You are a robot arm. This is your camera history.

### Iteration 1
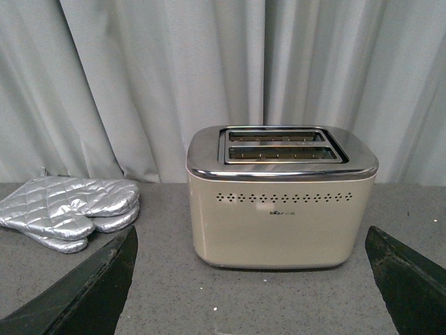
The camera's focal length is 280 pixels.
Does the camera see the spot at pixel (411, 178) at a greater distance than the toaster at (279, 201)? Yes
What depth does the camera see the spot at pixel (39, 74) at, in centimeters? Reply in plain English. 51.5 cm, roughly.
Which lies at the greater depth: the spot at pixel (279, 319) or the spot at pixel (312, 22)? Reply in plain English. It would be the spot at pixel (312, 22).
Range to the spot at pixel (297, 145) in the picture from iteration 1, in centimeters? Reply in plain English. It's roughly 38.8 cm from the lens.
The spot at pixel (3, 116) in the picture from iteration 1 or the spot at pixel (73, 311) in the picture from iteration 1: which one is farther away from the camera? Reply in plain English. The spot at pixel (3, 116) in the picture from iteration 1, by depth.

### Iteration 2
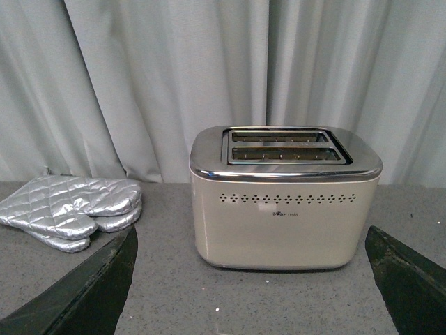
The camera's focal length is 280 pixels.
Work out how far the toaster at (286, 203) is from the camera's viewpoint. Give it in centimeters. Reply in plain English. The camera is 34.3 cm from the toaster at (286, 203).

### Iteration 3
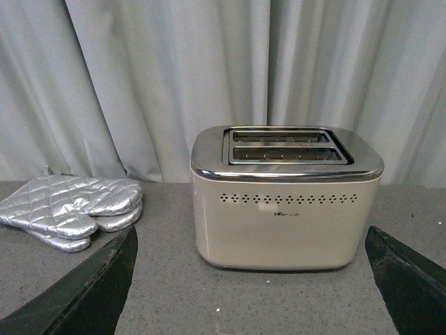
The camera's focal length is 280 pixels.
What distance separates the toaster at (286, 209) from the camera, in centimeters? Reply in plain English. The depth is 34.7 cm.
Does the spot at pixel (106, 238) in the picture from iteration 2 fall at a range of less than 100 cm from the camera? Yes
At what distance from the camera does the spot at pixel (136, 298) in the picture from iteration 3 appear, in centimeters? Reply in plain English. I'd say 38.4 cm.

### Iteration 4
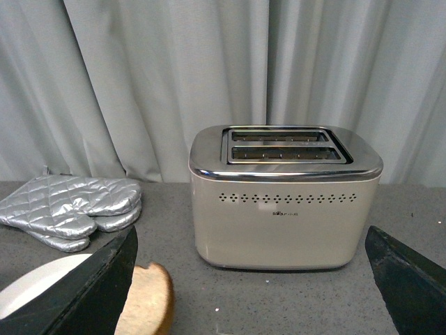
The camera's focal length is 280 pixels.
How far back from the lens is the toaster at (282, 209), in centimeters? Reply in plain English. The depth is 34.7 cm.
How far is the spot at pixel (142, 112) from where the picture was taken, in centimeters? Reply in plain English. About 57.2 cm.
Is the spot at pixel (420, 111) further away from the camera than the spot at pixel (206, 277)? Yes
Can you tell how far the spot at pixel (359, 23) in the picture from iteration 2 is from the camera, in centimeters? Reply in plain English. About 47.1 cm from the camera.
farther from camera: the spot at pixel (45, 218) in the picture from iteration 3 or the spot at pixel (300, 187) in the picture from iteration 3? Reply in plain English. The spot at pixel (45, 218) in the picture from iteration 3 is farther.
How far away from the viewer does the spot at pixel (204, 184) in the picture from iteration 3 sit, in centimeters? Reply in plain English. It's about 34.2 cm away.
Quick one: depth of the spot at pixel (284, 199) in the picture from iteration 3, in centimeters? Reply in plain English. I'd say 33.9 cm.
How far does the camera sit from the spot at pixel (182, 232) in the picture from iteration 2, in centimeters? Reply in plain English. Maybe 49.9 cm.
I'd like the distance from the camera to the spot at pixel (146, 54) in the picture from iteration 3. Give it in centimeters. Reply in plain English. Close to 52.1 cm.
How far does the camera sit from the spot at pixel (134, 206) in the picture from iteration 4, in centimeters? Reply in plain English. Roughly 51.9 cm from the viewpoint.
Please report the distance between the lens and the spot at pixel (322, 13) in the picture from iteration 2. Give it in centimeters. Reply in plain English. Its depth is about 51.1 cm.
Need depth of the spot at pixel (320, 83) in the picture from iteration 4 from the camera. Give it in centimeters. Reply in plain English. Approximately 56.7 cm.
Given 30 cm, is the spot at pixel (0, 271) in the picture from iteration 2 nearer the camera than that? No
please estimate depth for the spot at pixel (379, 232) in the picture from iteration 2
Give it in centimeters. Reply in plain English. Its depth is about 9.4 cm.
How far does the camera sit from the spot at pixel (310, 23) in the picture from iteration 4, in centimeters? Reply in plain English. Around 50.6 cm.
